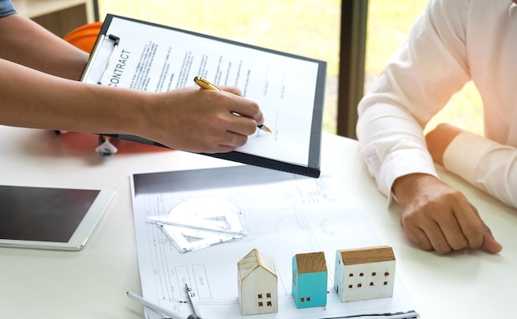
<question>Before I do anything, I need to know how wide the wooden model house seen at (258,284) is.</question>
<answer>About 4.2 centimetres.</answer>
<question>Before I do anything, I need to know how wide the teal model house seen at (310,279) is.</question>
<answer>About 3.7 centimetres.</answer>
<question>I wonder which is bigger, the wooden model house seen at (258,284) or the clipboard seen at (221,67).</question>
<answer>The clipboard.</answer>
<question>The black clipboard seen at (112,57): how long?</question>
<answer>About 31.3 centimetres.</answer>
